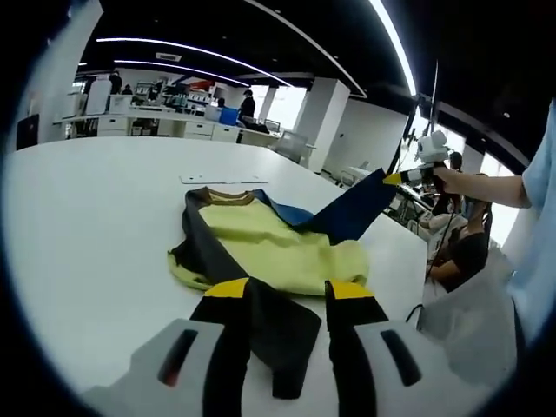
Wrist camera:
What depth does the camera see the blue sleeve at pixel column 347, row 213 at? Give it in millimeters.
380 millimetres.

Tell me whether the spot at pixel column 359, row 92 is closer to the camera than the garment at pixel column 278, row 248. (Y/N)
N.

From where this photo was taken, how far away is the brown collar at pixel column 228, row 198? Give it in millimeters.
414 millimetres.

What's the range from the camera to the spot at pixel column 360, row 291? Give it in millimeters.
91 millimetres.

Which is further into the scene, the spot at pixel column 184, row 102 or the spot at pixel column 222, row 228?
The spot at pixel column 184, row 102.

depth from camera for the spot at pixel column 297, row 144
Give it in millimeters.
2978 millimetres.

checking depth order, the spot at pixel column 348, row 113 or the spot at pixel column 154, row 200 nearer the camera?
The spot at pixel column 154, row 200.

